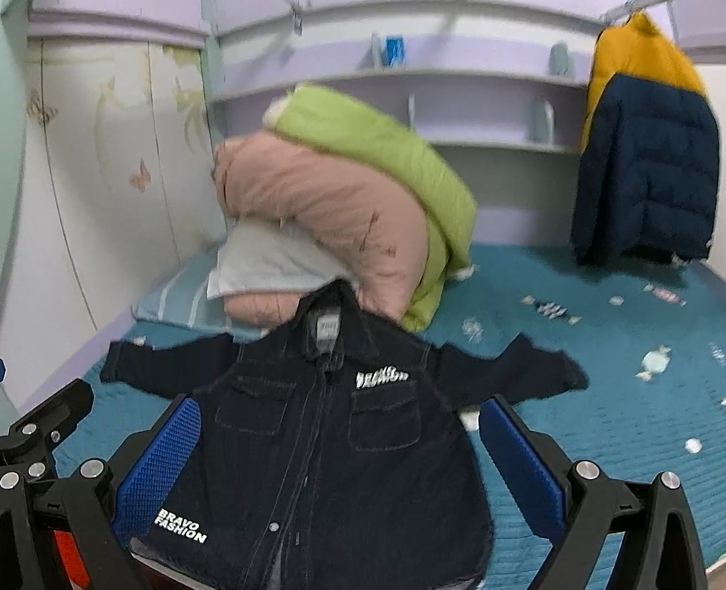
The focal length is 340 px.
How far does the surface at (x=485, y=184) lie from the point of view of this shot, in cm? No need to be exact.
116 centimetres
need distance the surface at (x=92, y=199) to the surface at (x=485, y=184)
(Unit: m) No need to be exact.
1.26 metres
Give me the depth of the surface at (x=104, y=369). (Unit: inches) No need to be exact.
24 inches
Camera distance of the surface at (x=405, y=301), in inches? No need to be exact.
28 inches
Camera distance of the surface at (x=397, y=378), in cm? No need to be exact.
61 centimetres
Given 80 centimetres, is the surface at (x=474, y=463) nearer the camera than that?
yep
